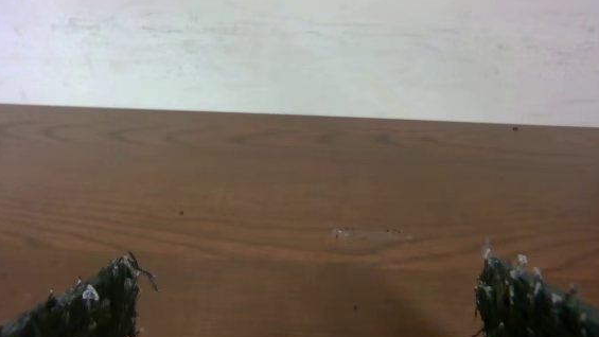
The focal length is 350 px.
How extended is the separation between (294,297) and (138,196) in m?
0.23

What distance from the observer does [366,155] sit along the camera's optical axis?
0.50 metres

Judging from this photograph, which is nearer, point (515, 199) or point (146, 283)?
point (146, 283)

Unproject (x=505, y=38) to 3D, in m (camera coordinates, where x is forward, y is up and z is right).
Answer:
(0.531, 0.202, 0.320)

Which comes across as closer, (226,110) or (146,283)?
(146,283)

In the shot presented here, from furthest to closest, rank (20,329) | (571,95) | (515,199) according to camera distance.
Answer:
(571,95)
(515,199)
(20,329)

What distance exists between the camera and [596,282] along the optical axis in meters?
0.31

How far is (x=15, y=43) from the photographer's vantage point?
0.58 m

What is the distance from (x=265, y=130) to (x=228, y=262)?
280 millimetres

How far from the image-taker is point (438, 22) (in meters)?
0.53

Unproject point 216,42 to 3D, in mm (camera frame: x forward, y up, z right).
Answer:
(561, 205, -135)

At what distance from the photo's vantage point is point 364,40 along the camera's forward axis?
21.41 inches

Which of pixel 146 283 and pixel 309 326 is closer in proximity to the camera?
pixel 309 326

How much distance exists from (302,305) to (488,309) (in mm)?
211

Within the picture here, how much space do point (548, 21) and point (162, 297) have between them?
635mm

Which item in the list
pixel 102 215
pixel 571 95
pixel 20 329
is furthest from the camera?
pixel 571 95

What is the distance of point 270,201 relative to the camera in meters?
0.40

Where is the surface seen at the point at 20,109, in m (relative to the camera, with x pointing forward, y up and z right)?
(0.615, 0.106, -0.504)

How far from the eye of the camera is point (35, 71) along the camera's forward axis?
60.5cm

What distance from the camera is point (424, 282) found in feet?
1.00

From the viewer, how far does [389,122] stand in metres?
0.59

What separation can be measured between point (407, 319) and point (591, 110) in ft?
1.83

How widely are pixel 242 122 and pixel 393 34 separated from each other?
11.10 inches
